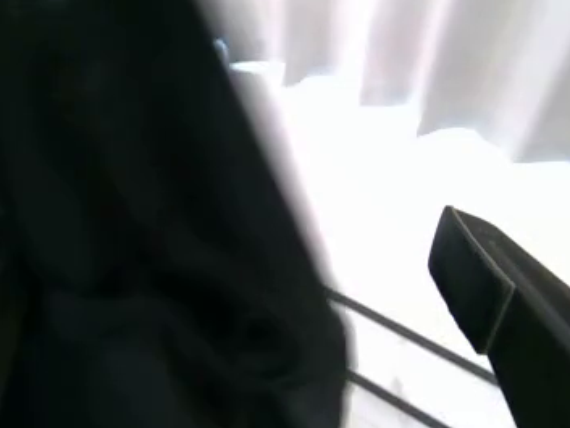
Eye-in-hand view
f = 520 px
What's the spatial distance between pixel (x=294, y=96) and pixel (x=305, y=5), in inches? About 11 inches
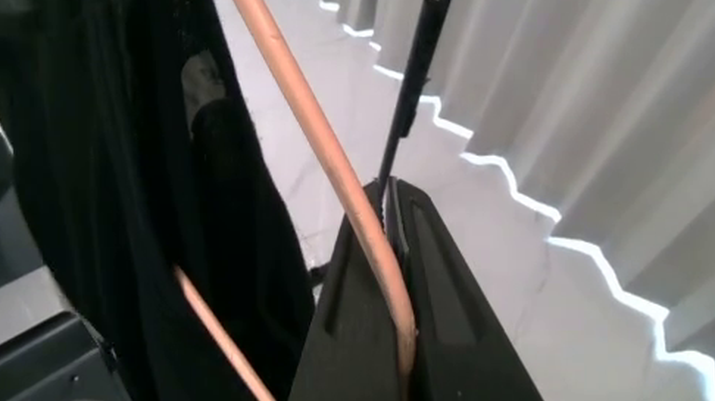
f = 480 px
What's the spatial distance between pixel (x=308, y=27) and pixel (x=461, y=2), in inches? About 30 inches
